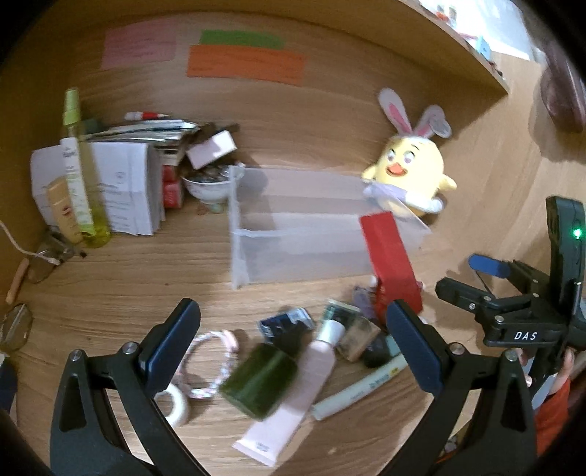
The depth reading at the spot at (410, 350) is 7.6 centimeters.
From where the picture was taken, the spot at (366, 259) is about 26.4 centimeters away.
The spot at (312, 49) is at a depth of 30.4 centimeters.
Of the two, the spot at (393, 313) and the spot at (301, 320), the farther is the spot at (301, 320).
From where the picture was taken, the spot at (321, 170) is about 46.9 centimeters away.
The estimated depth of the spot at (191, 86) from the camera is 29.4 centimeters.
